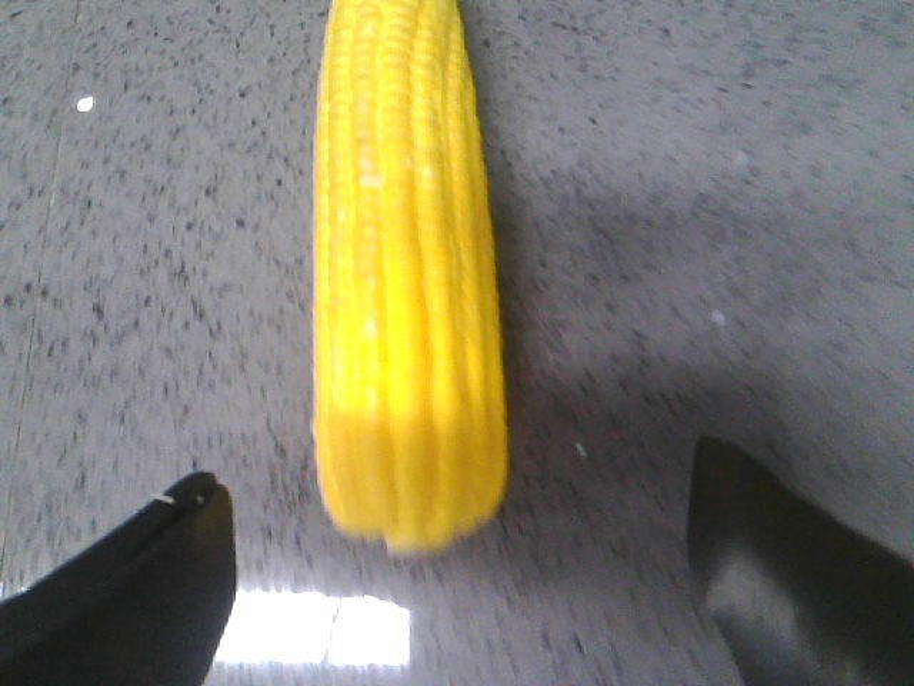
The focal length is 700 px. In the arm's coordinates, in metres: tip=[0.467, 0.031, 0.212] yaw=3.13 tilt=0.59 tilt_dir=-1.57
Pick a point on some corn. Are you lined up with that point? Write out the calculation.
Corn: pixel (410, 435)
Going straight down, the gripper lands at: (471, 510)
Error right in the image ≈ -0.013 m
Error up in the image ≈ 0.018 m
Image right, in the arm's axes = (cos(yaw), sin(yaw)) = (cos(3.13), sin(3.13)) = (-1.000, 0.012)
Image up, in the arm's axes = (-sin(yaw), cos(yaw)) = (-0.012, -1.000)
Move = error right * image right + error up * image up = -0.013 * (-1.000, 0.012) + 0.018 * (-0.012, -1.000) = (0.013, -0.018) m
Target = tip + move = (0.467, 0.031) + (0.013, -0.018) = (0.480, 0.013) m
Distance to move = sqrt(0.013^2 + (-0.018)^2) = 0.022 m
Lined up (within 0.02 m)? 0.022 >= 0.02, so no
